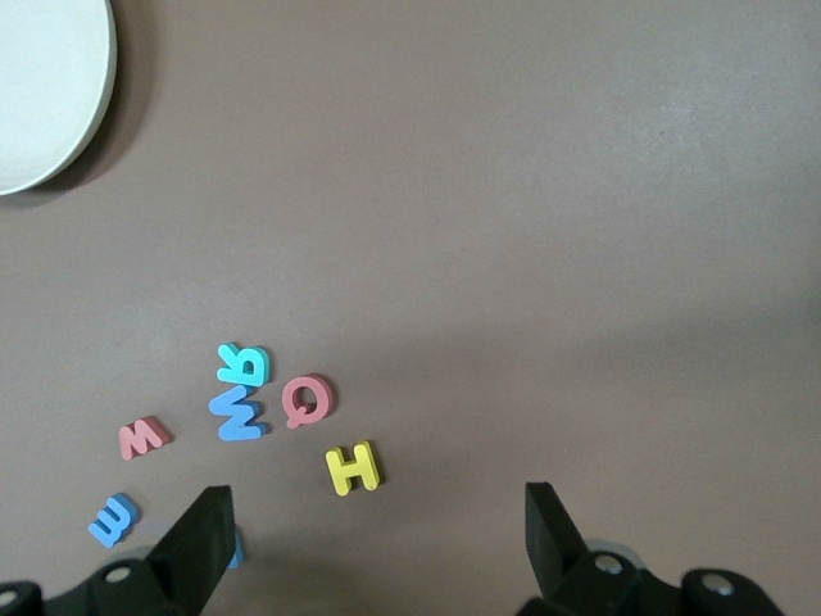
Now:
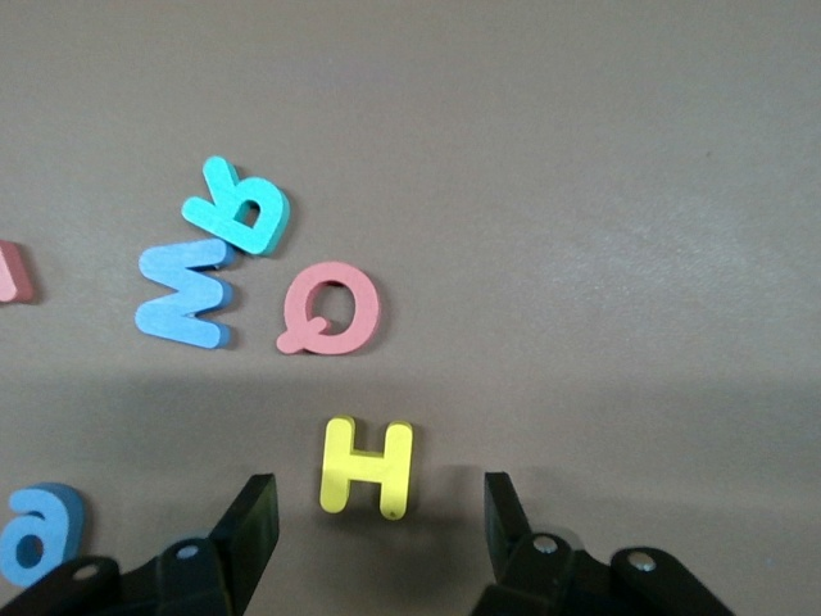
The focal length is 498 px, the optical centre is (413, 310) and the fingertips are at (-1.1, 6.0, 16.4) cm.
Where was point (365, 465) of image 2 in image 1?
[350, 468]
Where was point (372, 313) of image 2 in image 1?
[324, 396]
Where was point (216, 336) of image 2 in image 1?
[258, 431]
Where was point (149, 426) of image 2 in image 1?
[246, 483]
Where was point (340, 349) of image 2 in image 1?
[317, 418]
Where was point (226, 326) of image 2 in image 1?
[262, 423]
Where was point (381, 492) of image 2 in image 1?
[362, 478]
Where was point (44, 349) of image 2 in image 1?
[185, 462]
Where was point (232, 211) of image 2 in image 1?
[240, 369]
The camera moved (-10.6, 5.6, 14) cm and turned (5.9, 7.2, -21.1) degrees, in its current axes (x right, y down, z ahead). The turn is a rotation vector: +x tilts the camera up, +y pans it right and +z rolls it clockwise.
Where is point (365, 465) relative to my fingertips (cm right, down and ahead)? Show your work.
Match in image 1: (350, 468)
Lens distortion: small
With the camera's turn undone = (350, 468) rotated by (-5.9, -7.2, 21.1) degrees = (216, 483)
Disparity in x = 216 - 365 = -149 px
Pixels from centre = 216 - 413 = -197 px
Depth = (focal length * move right - pixels from centre * move ahead) / disparity = (498 * (-10.6) - (-197) * 14) / (-149) = (-5278.8 - (-2758)) / (-149) = -2520.8 / (-149) = 16.9 cm
Right of the camera = (x - centre x) * depth / focal length = (365 - 413) * 16.9 / 498 = -1.6 cm
Down from the camera = (y - centre y) * depth / focal length = (465 - 310) * 16.9 / 498 = 5.3 cm
Offset = (right, down, depth) - fingertips = (-1.6, 5.3, 16.9) - (-1.1, 6.0, 16.4) = (-0.5, -0.7, 0.5) cm
Is that point where the fingertips would close? maybe
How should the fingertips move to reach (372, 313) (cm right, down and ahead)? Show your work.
Match in image 1: (324, 396)
Lens distortion: small
With the camera's turn undone = (324, 396) rotated by (-5.9, -7.2, 21.1) degrees = (220, 401)
Disparity in x = 220 - 372 = -152 px
Pixels from centre = 220 - 413 = -193 px
Depth = (focal length * move right - pixels from centre * move ahead) / disparity = (498 * (-10.6) - (-193) * 14) / (-152) = (-5278.8 - (-2702)) / (-152) = -2576.8 / (-152) = 17.0 cm
Right of the camera = (x - centre x) * depth / focal length = (372 - 413) * 17.0 / 498 = -1.4 cm
Down from the camera = (y - centre y) * depth / focal length = (313 - 310) * 17.0 / 498 = 0.1 cm
Offset = (right, down, depth) - fingertips = (-1.4, 0.1, 17.0) - (-1.1, 6.0, 16.4) = (-0.3, -5.9, 0.6) cm
Is that point where the fingertips would close? no
